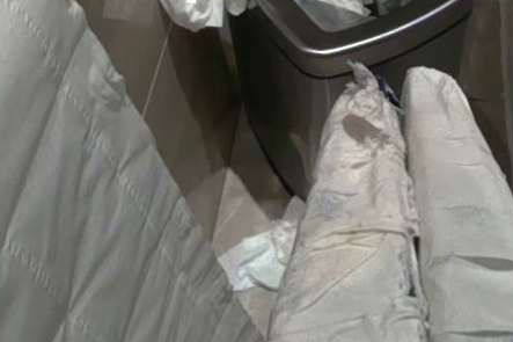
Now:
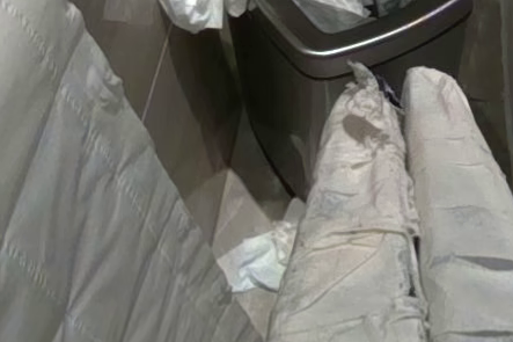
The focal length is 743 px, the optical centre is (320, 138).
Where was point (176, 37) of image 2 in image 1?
[176, 35]
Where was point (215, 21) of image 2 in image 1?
[215, 20]
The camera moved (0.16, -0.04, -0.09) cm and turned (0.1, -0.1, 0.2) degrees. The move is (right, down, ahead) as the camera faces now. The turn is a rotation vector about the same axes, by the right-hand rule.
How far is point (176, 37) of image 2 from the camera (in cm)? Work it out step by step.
In image 1: (176, 35)
Lens distortion: small
With the camera's turn undone = (176, 35) rotated by (-0.1, 0.1, -0.2) degrees = (177, 37)
Shift in x = 177 - 176 = 1 px, too small to triangulate
Depth by eye ≈ 65.1 cm
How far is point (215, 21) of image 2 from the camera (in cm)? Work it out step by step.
In image 1: (215, 20)
Lens distortion: small
With the camera's turn undone = (215, 20) rotated by (-0.1, 0.1, -0.2) degrees = (216, 22)
Shift in x = 216 - 215 = 1 px, too small to triangulate
Depth by eye ≈ 61.1 cm
